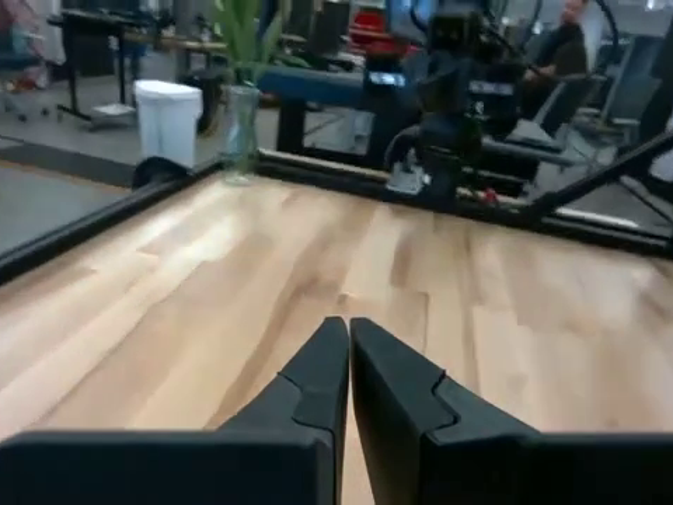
Query: How much distance separates the camera from the spot at (13, 132)?
Result: ~355cm.
Query: Depth to the spot at (163, 143), please.
Result: ~312cm.
Query: Are the camera and the spot at (512, 49) separated by more than 100cm?
Result: No.
Query: the depth at the spot at (429, 94)?
Result: ~50cm.
Query: Between the spot at (537, 372) and the spot at (3, 128), which is nearer the lens?
Result: The spot at (537, 372).
Query: From the spot at (3, 128), how far is the spot at (13, 132)?
Result: ~18cm.
Query: How far into the scene is the spot at (498, 361), counting from the camera?
Result: ~39cm.
